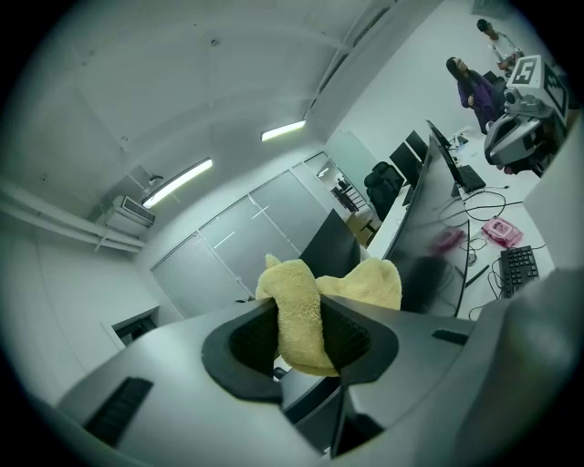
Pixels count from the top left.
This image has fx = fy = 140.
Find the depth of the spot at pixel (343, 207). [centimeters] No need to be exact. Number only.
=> 335
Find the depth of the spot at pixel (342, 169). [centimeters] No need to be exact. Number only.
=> 364
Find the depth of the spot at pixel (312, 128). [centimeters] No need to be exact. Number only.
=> 360
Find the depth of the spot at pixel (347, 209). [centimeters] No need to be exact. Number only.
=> 338
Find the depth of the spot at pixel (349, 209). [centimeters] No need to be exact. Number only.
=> 339
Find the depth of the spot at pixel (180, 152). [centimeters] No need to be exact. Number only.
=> 187
